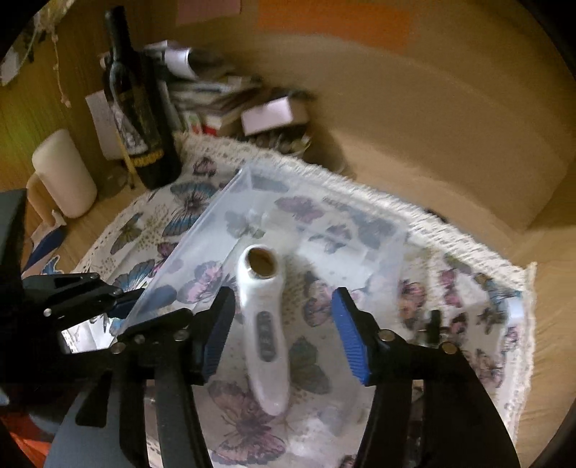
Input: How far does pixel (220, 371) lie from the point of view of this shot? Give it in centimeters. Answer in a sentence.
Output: Measured from the camera, pixel (220, 371) is 16.3 cm away.
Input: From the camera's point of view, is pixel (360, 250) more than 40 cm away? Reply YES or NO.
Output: NO.
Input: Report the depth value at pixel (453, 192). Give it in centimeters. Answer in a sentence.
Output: In this image, the depth of pixel (453, 192) is roughly 26.6 cm.
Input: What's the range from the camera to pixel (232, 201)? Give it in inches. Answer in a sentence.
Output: Along the camera's viewing axis, pixel (232, 201) is 8.1 in out.
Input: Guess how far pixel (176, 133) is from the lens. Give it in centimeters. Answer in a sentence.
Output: The z-distance from the camera to pixel (176, 133) is 27.4 cm.
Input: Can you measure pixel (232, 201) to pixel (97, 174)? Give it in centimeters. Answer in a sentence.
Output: Between pixel (232, 201) and pixel (97, 174), the distance is 33.5 cm.
